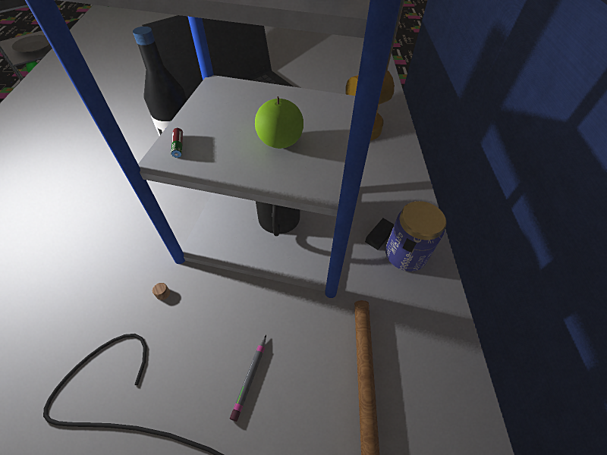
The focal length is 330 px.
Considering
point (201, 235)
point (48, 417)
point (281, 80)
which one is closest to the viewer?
point (48, 417)

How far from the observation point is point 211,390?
0.506 m

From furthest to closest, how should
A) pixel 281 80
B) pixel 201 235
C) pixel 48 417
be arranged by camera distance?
pixel 281 80 > pixel 201 235 > pixel 48 417

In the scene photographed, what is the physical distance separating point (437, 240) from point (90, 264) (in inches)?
24.94

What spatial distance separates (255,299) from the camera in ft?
1.951

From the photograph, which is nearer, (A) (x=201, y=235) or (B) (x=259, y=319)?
(B) (x=259, y=319)

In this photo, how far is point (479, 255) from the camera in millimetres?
1009

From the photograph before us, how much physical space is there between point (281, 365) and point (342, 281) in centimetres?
18.4

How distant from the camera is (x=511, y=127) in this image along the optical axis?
0.865 meters

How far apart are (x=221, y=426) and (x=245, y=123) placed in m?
0.450

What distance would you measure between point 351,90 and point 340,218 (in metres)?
0.489

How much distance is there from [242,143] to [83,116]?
2.212ft

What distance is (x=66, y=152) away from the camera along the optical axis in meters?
0.818

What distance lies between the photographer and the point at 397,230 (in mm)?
578

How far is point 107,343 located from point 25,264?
0.838 ft

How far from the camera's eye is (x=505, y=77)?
891 millimetres

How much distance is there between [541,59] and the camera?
75.8 centimetres

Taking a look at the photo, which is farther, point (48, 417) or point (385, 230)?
point (385, 230)

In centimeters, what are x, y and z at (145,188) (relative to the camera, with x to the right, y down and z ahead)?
(-22.5, -5.6, 47.5)

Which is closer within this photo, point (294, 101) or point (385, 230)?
point (294, 101)

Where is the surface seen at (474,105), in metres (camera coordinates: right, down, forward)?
(0.538, -0.383, 1.050)

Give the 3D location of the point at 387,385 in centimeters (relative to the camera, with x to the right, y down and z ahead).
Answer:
(12.9, 24.4, 51.4)

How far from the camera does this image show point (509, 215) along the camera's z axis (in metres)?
0.865
